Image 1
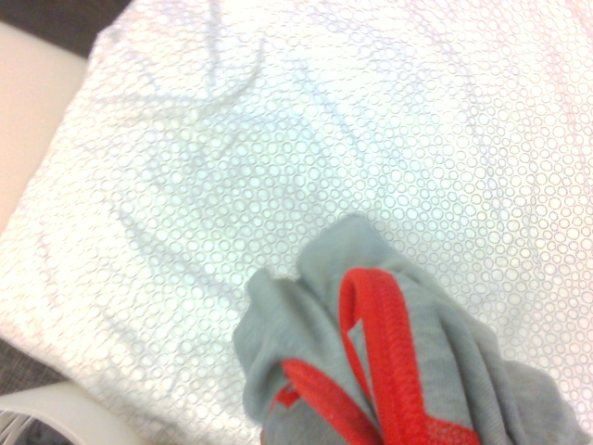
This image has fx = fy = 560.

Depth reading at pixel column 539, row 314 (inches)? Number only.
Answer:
14.2
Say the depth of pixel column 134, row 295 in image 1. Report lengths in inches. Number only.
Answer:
13.7
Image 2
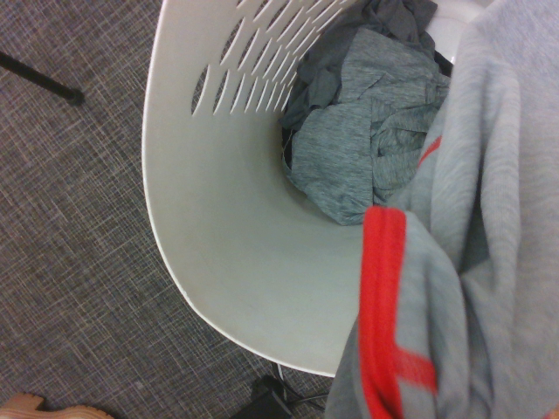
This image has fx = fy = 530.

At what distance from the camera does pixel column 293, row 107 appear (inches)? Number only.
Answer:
34.6
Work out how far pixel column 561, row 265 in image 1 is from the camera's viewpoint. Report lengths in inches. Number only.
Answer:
14.3
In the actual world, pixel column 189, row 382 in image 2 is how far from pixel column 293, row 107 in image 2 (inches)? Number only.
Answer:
24.8
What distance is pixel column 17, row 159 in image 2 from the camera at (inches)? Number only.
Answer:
43.2
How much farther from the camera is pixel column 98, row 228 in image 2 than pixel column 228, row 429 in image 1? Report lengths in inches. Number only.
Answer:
29.9
